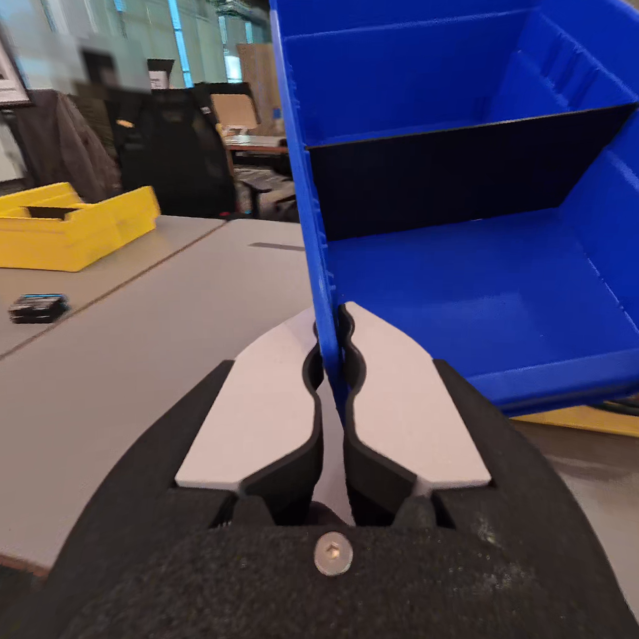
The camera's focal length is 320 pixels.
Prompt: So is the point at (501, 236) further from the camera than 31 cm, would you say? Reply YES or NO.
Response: NO.

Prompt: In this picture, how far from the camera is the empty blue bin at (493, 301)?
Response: ~21.0 cm.

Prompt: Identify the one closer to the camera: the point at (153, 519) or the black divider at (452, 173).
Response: The point at (153, 519).

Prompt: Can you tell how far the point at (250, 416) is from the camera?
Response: ~7.7 cm.

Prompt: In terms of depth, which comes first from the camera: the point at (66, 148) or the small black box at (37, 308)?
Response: The small black box at (37, 308).

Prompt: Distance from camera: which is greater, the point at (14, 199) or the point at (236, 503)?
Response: The point at (14, 199).

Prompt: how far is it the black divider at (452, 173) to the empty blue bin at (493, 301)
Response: ~8.8 cm.

